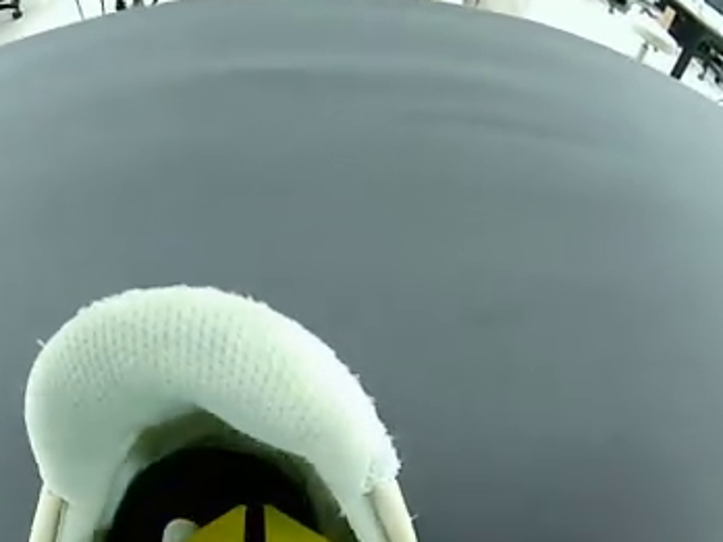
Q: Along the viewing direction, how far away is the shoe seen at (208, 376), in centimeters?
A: 7.2 centimeters.
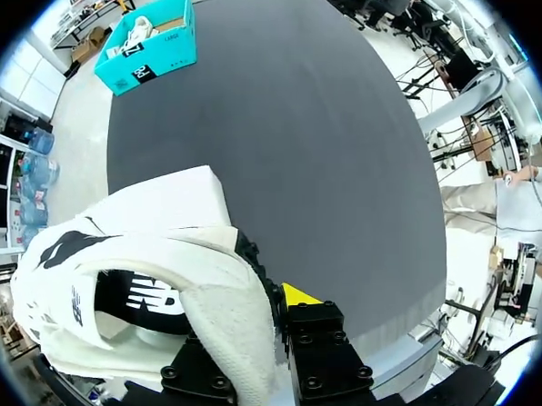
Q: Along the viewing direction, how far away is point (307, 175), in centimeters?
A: 42.4 centimeters.
